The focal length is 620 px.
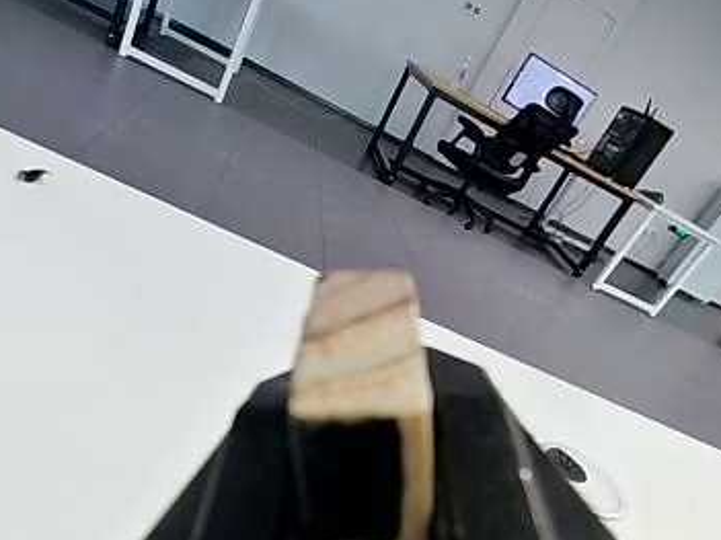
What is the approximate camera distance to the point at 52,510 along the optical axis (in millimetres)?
202

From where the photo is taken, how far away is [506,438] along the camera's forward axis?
6.7cm

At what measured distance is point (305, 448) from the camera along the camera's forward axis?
0.195ft

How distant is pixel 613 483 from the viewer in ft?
1.455

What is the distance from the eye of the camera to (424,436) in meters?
0.061

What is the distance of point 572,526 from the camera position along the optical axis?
0.059 meters

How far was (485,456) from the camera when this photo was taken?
2.52 inches

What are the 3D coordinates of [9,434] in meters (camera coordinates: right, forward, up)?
(-0.132, 0.223, -0.062)

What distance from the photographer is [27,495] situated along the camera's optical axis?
0.203 metres

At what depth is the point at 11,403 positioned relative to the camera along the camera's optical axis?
0.772ft
